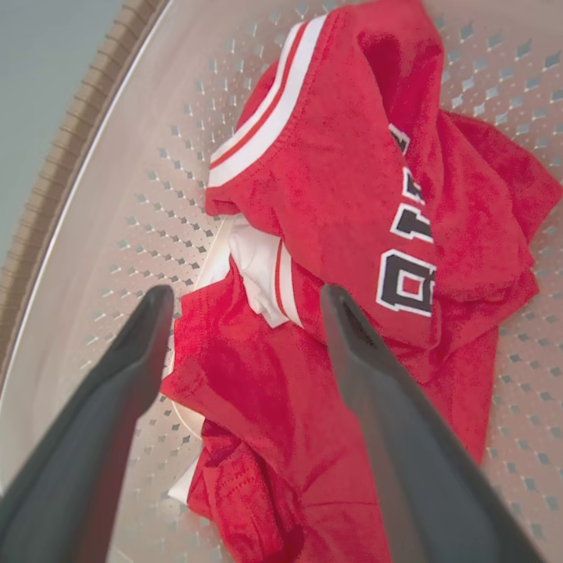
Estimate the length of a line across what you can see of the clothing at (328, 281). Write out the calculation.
True span ≈ 18.3 cm
Edges: (212, 250), (498, 326)
Apparent span = √((498 - 212)² + (326 - 250)²) = 296 px
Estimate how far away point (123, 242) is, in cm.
20.4
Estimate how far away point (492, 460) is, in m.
0.18
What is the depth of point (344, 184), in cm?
16.8
